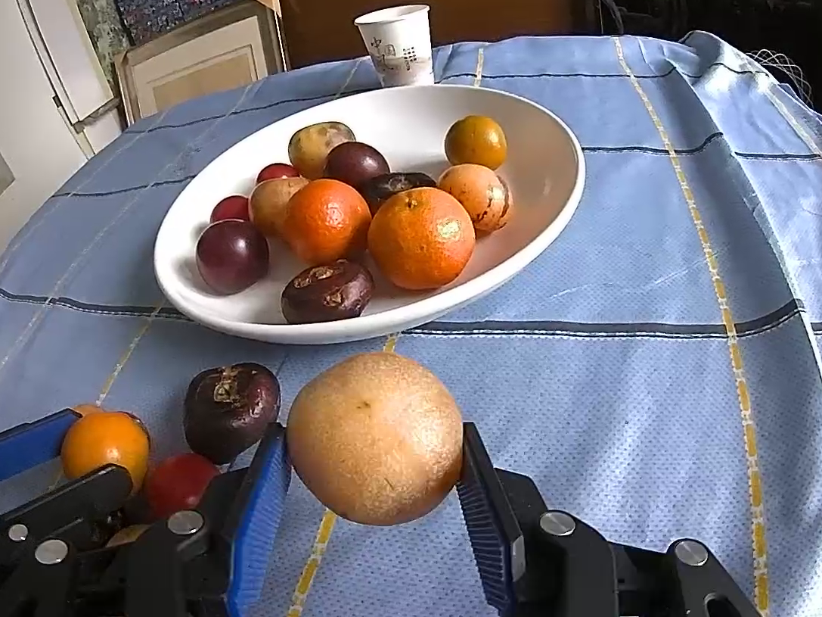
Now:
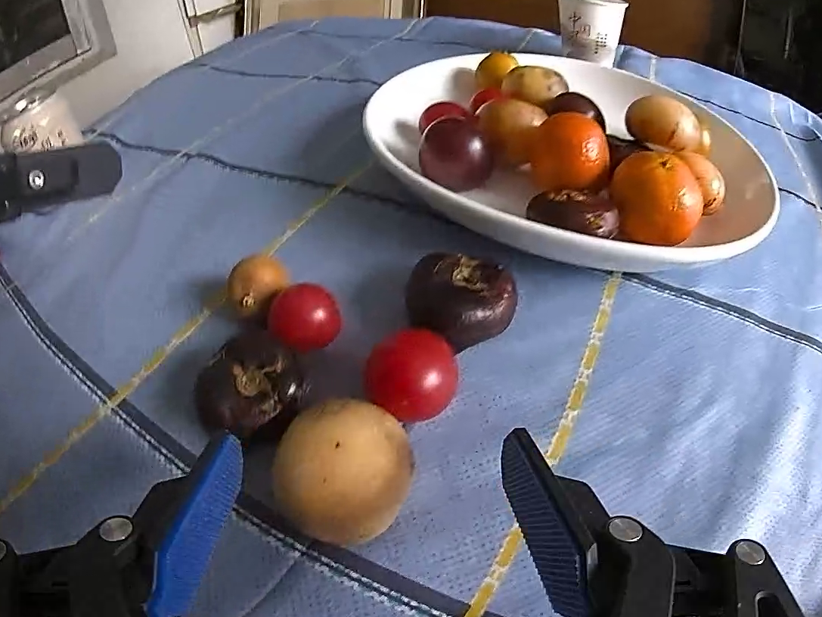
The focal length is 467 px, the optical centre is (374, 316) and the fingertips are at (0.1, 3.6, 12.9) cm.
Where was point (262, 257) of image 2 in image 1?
[93, 402]
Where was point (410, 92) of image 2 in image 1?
[213, 188]
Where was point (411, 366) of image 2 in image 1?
[172, 493]
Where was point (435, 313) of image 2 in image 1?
[201, 433]
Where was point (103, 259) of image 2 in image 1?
out of view
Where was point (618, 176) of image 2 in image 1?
[372, 230]
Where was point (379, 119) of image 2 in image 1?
[173, 234]
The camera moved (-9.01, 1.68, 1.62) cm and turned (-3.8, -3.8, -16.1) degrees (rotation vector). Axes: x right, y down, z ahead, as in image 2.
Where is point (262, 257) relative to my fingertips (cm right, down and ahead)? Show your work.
Match in image 1: (93, 402)
Lens distortion: too large to triangulate
Depth ≈ 19.0 cm
Right of the camera ≈ -4.7 cm
Down from the camera ≈ -2.5 cm
Offset = (right, down, depth) - fingertips = (-4.7, -2.5, 19.0) - (0.1, 3.6, 12.9) = (-4.8, -6.1, 6.1) cm
Between the fingers? no
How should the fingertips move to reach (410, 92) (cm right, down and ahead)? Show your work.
Match in image 1: (213, 188)
Lens distortion: too large to triangulate
Depth ≈ 29.6 cm
Right of the camera ≈ 2.4 cm
Down from the camera ≈ -15.5 cm
Offset = (right, down, depth) - fingertips = (2.4, -15.5, 29.6) - (0.1, 3.6, 12.9) = (2.3, -19.1, 16.7) cm
Between the fingers? no
